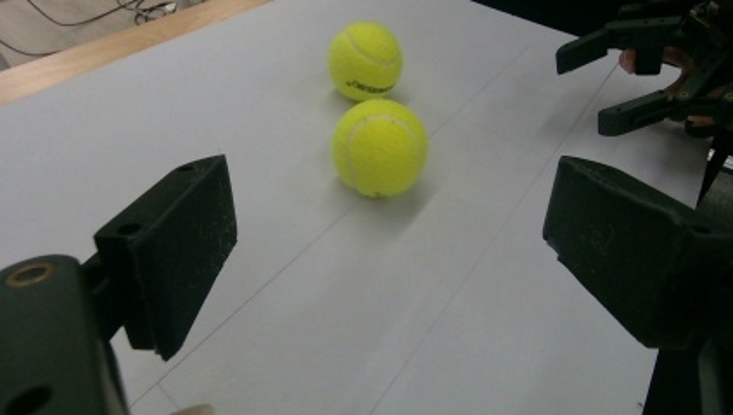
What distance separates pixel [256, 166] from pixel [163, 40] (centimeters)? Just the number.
27.9

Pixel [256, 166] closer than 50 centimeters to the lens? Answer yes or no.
yes

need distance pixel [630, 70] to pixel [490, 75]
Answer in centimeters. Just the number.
12.4

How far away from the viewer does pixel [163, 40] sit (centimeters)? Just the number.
44.3

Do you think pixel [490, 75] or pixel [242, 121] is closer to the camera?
pixel [242, 121]

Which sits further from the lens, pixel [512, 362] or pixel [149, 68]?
pixel [149, 68]

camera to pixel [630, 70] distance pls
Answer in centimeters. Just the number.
32.9

